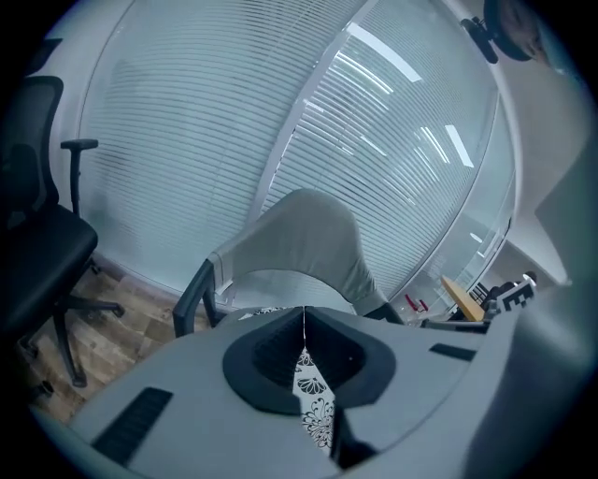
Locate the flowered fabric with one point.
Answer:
(314,403)

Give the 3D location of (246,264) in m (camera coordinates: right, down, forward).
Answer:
(-0.137, 0.065, 0.344)

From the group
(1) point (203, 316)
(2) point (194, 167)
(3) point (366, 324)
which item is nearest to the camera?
(3) point (366, 324)

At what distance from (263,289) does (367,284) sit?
495 mm

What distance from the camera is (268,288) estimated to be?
68.1 centimetres

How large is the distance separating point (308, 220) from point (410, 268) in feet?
2.822

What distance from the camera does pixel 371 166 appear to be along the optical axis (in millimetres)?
469

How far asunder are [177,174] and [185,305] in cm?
48.5

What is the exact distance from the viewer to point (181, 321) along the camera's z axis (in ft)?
0.412

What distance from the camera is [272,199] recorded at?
489 mm

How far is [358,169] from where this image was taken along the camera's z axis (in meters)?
0.472

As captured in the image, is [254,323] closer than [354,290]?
Yes

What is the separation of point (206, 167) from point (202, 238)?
0.894ft

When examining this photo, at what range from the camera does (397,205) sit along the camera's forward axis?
564mm

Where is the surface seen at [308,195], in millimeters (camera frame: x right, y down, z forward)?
(24, -121, 378)

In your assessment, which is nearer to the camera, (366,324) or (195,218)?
(366,324)

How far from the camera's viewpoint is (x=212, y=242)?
52.1 cm

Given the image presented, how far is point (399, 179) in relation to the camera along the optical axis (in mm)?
505
